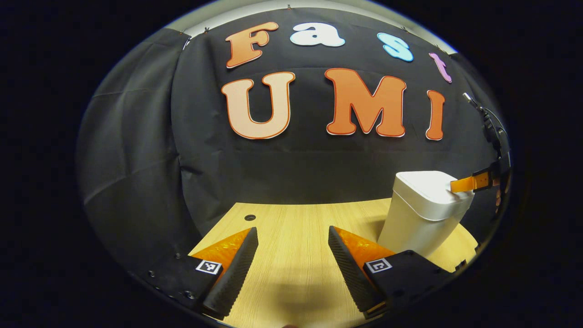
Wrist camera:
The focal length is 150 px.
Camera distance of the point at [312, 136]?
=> Somewhere near 56.7 centimetres.
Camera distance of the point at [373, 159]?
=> Somewhere near 58.0 centimetres.
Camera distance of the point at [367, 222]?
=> Somewhere near 54.3 centimetres.
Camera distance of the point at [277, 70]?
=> Somewhere near 46.3 centimetres.
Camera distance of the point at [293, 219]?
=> Somewhere near 61.5 centimetres.
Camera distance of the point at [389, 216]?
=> Somewhere near 36.1 centimetres.
